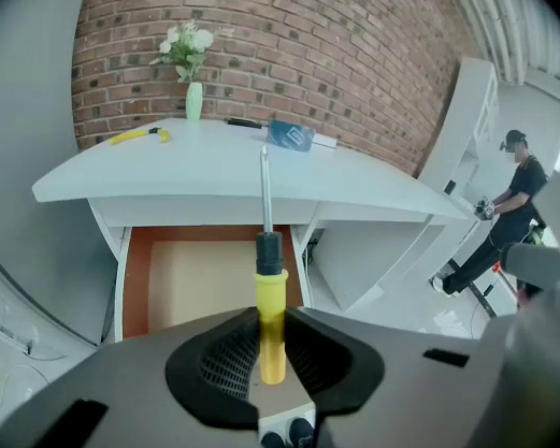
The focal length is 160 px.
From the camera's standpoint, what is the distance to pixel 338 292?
873 mm

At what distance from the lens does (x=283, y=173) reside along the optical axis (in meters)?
0.16

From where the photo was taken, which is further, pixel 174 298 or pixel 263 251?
pixel 174 298

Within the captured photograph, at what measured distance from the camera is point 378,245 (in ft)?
2.19

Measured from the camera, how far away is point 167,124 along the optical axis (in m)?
0.33

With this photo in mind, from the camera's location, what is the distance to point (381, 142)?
880mm

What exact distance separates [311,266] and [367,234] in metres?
0.45

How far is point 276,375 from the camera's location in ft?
0.33

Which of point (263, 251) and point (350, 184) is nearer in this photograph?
point (263, 251)

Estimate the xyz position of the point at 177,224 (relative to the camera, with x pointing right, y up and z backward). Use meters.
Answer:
(-0.130, 0.001, -0.185)

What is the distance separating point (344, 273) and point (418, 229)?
459 millimetres

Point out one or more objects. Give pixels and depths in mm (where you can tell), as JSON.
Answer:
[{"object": "screwdriver", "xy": [271, 315], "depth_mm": 97}, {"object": "person", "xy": [504, 213]}]

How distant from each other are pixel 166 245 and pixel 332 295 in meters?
0.91

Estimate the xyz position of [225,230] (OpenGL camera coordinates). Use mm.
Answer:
(-113, -13, -323)

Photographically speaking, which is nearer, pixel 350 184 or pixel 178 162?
pixel 178 162

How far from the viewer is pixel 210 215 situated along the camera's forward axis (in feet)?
0.64

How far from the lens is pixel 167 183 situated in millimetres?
100

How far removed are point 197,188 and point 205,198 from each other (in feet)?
0.24
